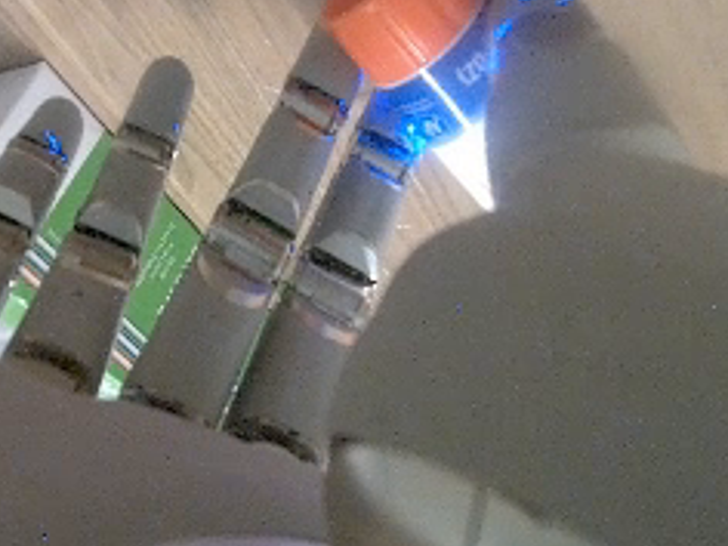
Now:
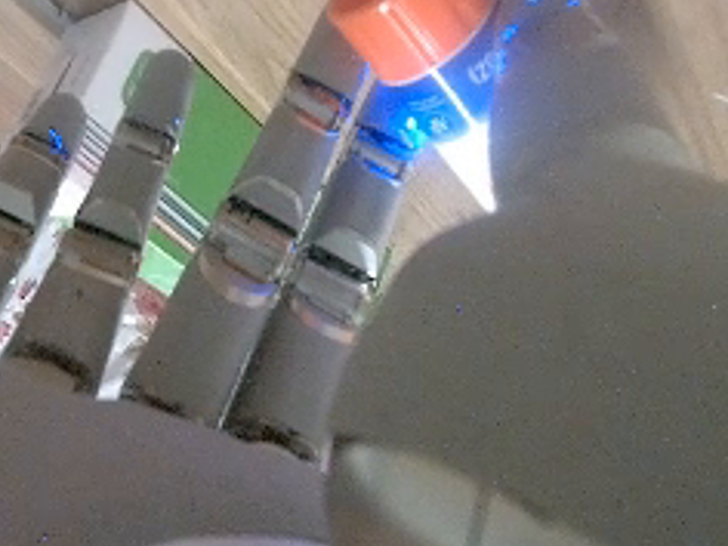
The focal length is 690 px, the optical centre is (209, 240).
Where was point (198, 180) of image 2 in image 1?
hidden
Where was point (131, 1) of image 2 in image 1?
[44, 64]
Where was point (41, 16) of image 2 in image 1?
out of view
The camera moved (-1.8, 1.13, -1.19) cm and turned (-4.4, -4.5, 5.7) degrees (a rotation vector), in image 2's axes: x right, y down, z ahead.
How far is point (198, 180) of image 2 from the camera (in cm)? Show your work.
Same point in image 1: hidden, so can't triangulate
Depth by eye ≈ 29.5 cm
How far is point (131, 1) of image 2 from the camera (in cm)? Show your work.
Same point in image 1: (44, 64)
Lens distortion: small, but non-square pixels can throw off triangulation
Depth by eye ≈ 27.3 cm
